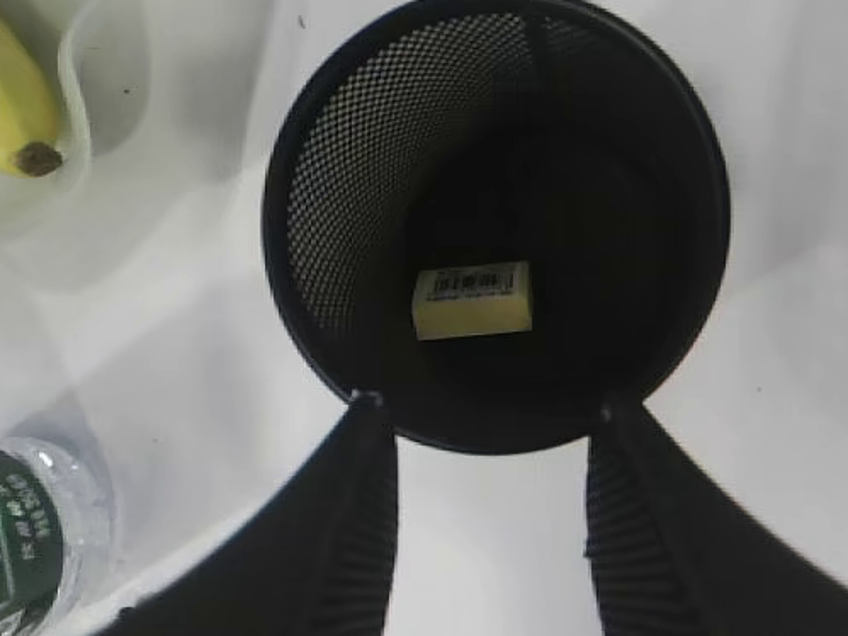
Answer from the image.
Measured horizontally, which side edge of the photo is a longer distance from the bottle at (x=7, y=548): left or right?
right
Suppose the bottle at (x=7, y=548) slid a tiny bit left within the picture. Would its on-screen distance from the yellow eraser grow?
yes
